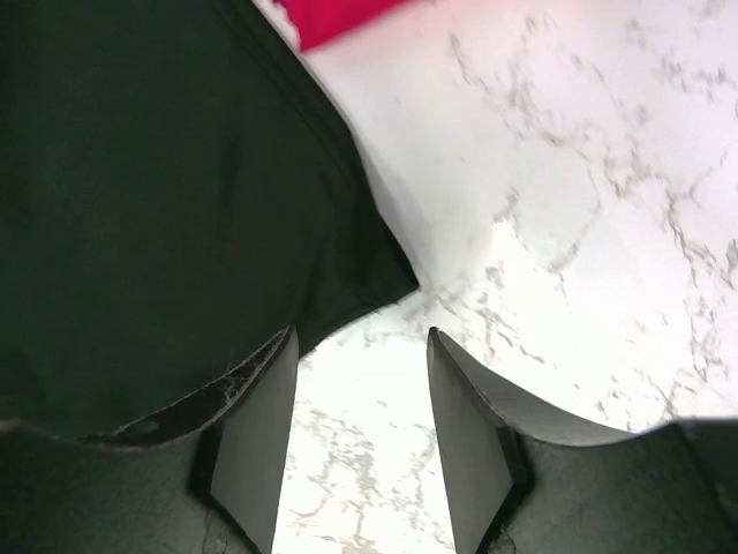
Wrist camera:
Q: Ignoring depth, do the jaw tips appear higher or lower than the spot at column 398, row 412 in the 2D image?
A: Higher.
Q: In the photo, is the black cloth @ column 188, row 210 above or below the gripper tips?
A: Above.
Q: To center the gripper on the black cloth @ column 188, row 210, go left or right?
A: Left.
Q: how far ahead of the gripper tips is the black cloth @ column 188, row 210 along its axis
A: 3.5 inches.
